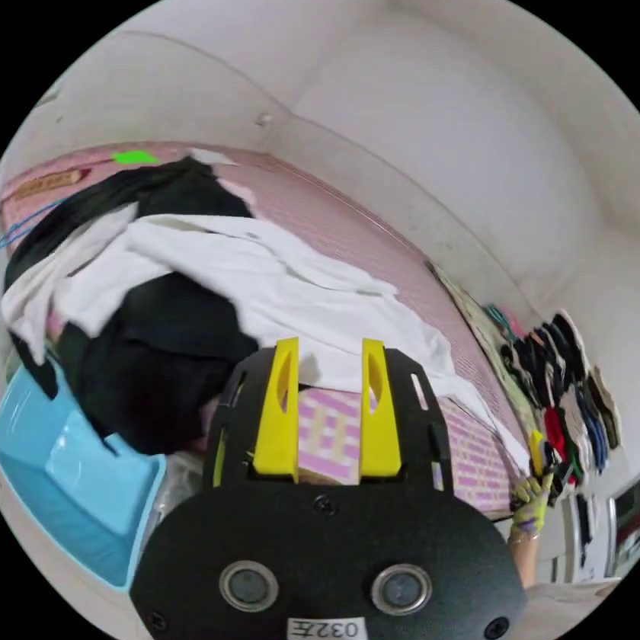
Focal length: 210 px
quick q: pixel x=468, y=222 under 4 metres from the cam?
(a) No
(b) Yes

b

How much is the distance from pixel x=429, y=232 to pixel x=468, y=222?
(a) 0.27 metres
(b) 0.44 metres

b

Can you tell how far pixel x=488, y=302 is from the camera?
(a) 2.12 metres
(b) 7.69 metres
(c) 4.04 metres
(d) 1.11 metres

a

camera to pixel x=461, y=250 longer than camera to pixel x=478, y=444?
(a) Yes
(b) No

a

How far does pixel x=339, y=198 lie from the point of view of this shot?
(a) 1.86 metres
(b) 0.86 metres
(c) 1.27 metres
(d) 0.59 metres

a

